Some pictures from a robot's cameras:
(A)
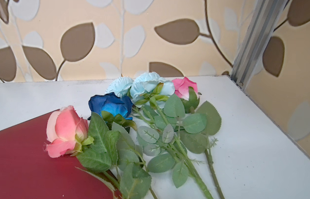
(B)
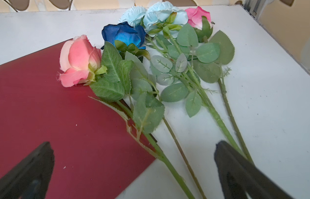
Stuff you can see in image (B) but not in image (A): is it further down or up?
down
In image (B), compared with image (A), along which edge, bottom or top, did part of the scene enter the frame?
bottom
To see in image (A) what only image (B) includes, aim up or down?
down
